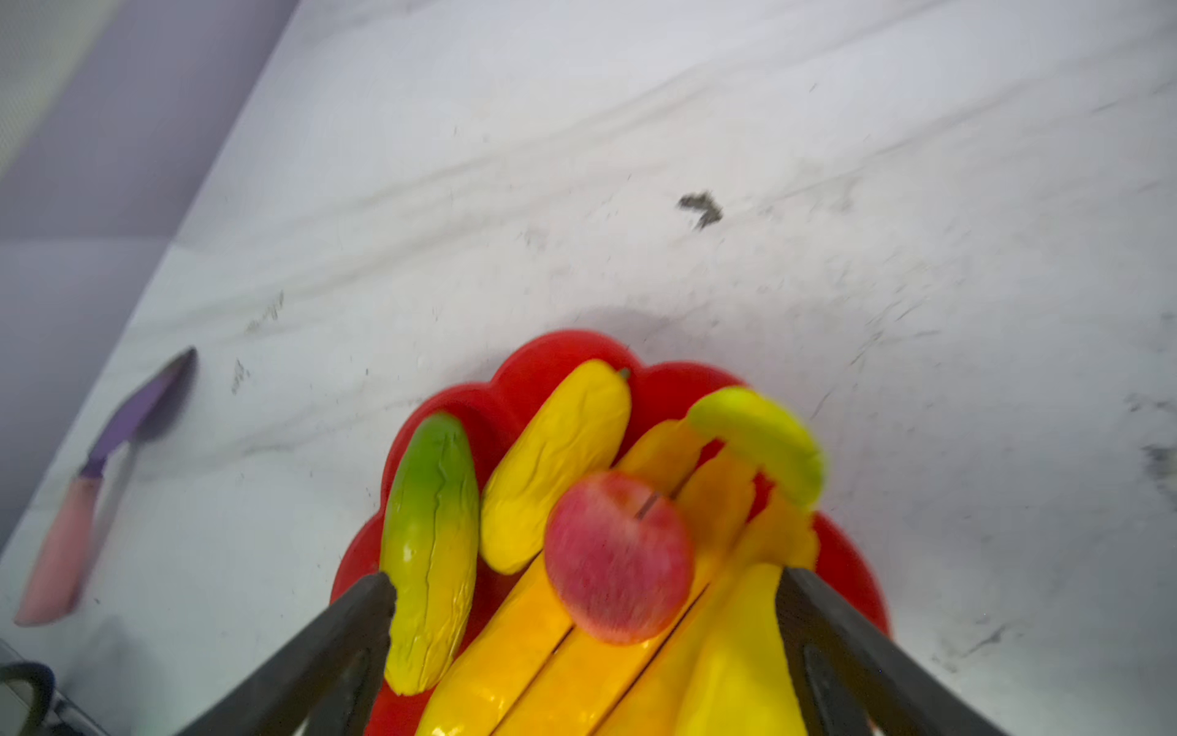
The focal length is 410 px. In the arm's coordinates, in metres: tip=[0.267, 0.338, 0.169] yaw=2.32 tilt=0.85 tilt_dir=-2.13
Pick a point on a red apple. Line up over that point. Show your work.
Red apple: at (618, 550)
Going straight down, the gripper lands at: (630, 562)
Gap right in the image ≈ -0.004 m
Gap up in the image ≈ 0.003 m
Image right, in the arm's axes = (cos(yaw), sin(yaw)) = (cos(2.32), sin(2.32)) = (-0.681, 0.732)
Image up, in the arm's axes = (-sin(yaw), cos(yaw)) = (-0.732, -0.681)
Move = gap right × image right + gap up × image up = -0.004 × (-0.681, 0.732) + 0.003 × (-0.732, -0.681) = (0.001, -0.005) m
New position = tip + move = (0.267, 0.338) + (0.001, -0.005) = (0.268, 0.333) m
Distance to move = √(0.001² + (-0.005)²) = 0.005 m
Already lined up (within 0.02 m)? 0.005 < 0.02, so yes
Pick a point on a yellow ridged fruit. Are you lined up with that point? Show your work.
Yellow ridged fruit: at (566, 446)
Going straight down, the gripper lands at: (630, 562)
Gap right in the image ≈ -0.034 m
Gap up in the image ≈ 0.046 m
Image right, in the arm's axes = (cos(yaw), sin(yaw)) = (cos(2.32), sin(2.32)) = (-0.681, 0.732)
Image up, in the arm's axes = (-sin(yaw), cos(yaw)) = (-0.732, -0.681)
Move = gap right × image right + gap up × image up = -0.034 × (-0.681, 0.732) + 0.046 × (-0.732, -0.681) = (-0.011, -0.056) m
New position = tip + move = (0.267, 0.338) + (-0.011, -0.056) = (0.256, 0.282) m
Distance to move = √((-0.011)² + (-0.056)²) = 0.057 m
Lined up (within 0.02 m)? 0.057 ≥ 0.02, so no
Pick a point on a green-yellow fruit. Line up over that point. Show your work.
Green-yellow fruit: at (431, 517)
Going straight down, the gripper lands at: (630, 562)
Gap right in the image ≈ -0.096 m
Gap up in the image ≈ 0.016 m
Image right, in the arm's axes = (cos(yaw), sin(yaw)) = (cos(2.32), sin(2.32)) = (-0.681, 0.732)
Image up, in the arm's axes = (-sin(yaw), cos(yaw)) = (-0.732, -0.681)
Move = gap right × image right + gap up × image up = -0.096 × (-0.681, 0.732) + 0.016 × (-0.732, -0.681) = (0.054, -0.081) m
New position = tip + move = (0.267, 0.338) + (0.054, -0.081) = (0.321, 0.257) m
Distance to move = √(0.054² + (-0.081)²) = 0.097 m
Already lined up (within 0.02 m)? 0.097 ≥ 0.02, so no
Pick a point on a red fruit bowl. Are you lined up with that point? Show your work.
Red fruit bowl: at (496, 407)
Going straight down, the gripper lands at: (630, 562)
Gap right in the image ≈ -0.081 m
Gap up in the image ≈ 0.071 m
Image right, in the arm's axes = (cos(yaw), sin(yaw)) = (cos(2.32), sin(2.32)) = (-0.681, 0.732)
Image up, in the arm's axes = (-sin(yaw), cos(yaw)) = (-0.732, -0.681)
Move = gap right × image right + gap up × image up = -0.081 × (-0.681, 0.732) + 0.071 × (-0.732, -0.681) = (0.003, -0.108) m
New position = tip + move = (0.267, 0.338) + (0.003, -0.108) = (0.270, 0.230) m
Distance to move = √(0.003² + (-0.108)²) = 0.108 m
Lined up (within 0.02 m)? 0.108 ≥ 0.02, so no
